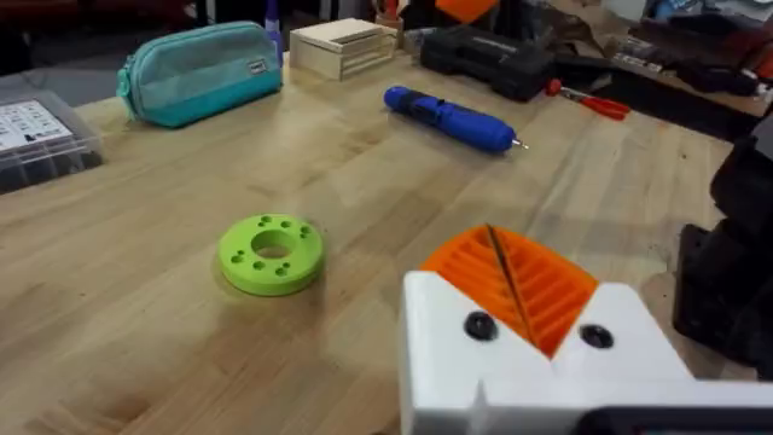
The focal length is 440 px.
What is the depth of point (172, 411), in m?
0.28
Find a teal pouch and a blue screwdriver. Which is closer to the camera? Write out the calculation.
Teal pouch: pixel (198, 73), depth ~ 56.5 cm
Blue screwdriver: pixel (453, 119), depth ~ 62.8 cm
Comparison: 56.5 < 62.8
Closer to the camera: teal pouch
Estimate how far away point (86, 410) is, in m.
0.27
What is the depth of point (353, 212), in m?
0.47
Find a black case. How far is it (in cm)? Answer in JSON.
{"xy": [495, 54], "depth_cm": 80.8}
